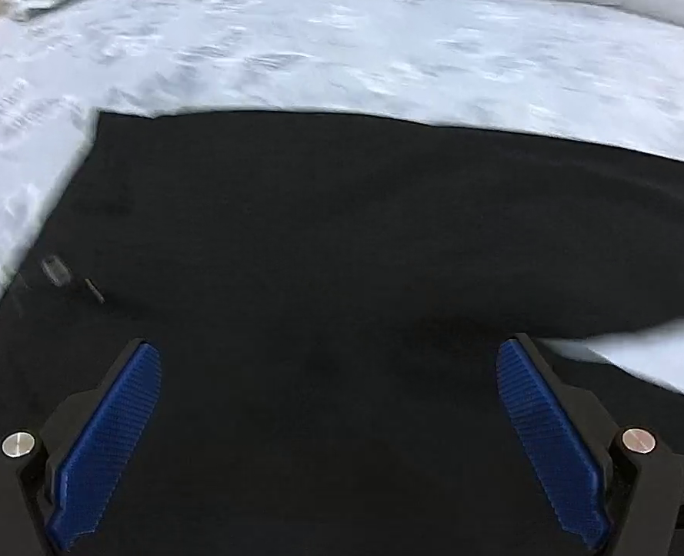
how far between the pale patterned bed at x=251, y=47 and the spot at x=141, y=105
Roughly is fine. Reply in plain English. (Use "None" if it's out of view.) Roughly 159mm.
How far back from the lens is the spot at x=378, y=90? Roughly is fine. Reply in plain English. Its depth is about 453mm.
